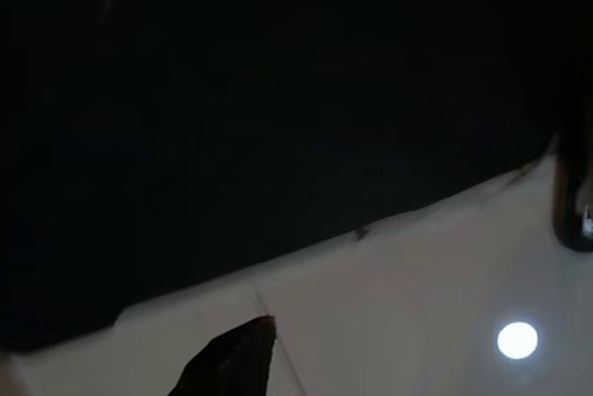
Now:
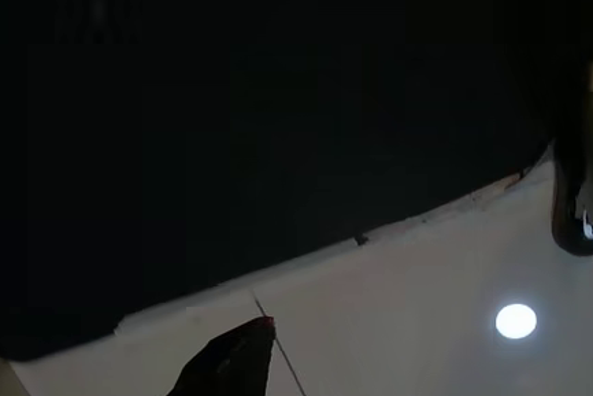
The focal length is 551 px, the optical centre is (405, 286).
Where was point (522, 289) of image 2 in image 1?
[523, 292]
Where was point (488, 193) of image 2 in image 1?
[487, 190]
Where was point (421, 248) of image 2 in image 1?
[420, 244]
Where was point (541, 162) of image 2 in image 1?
[543, 158]
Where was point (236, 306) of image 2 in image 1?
[236, 299]
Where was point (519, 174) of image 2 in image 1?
[520, 171]
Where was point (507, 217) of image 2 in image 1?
[506, 213]
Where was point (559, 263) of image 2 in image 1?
[559, 262]
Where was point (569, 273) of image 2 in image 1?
[568, 272]
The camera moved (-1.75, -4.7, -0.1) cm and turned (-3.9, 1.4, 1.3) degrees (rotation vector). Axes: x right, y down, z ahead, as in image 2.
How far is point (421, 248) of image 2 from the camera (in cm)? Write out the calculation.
In image 1: (420, 244)
Lens distortion: small
With the camera's turn undone = (420, 244) rotated by (3.9, -1.4, -1.3) degrees = (405, 206)
Parallax in y = 206 - 248 = -42 px
Pixels from centre = 206 - 286 = -80 px
Depth = (focal length × move down - pixels from centre × move ahead) / parallax = (551 × (-4.7) - (-80) × (-0.1)) / (-42) = (-2589.7 - 8) / (-42) = -2597.7 / (-42) = 61.8 cm
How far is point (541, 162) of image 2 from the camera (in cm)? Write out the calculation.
In image 1: (543, 158)
Lens distortion: small
With the camera's turn undone = (543, 158) rotated by (3.9, -1.4, -1.3) degrees = (528, 116)
Parallax in y = 116 - 162 = -46 px
Pixels from centre = 116 - 286 = -170 px
Depth = (focal length × move down - pixels from centre × move ahead) / parallax = (551 × (-4.7) - (-170) × (-0.1)) / (-46) = (-2589.7 - 17) / (-46) = -2606.7 / (-46) = 56.7 cm
